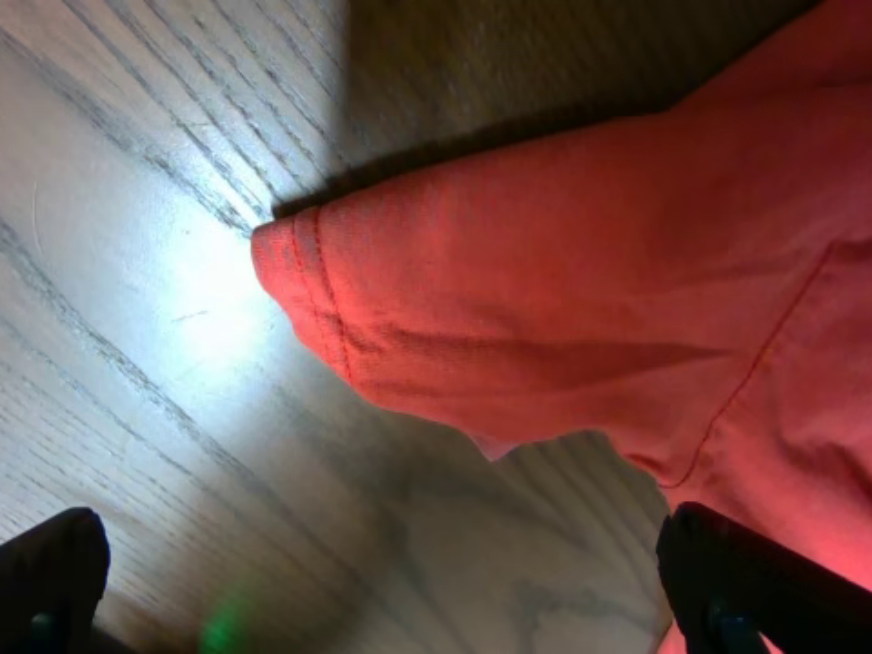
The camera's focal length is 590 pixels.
* **fingertips to the red fabric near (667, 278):** right: 3 in, up: 1 in, forward: 3 in
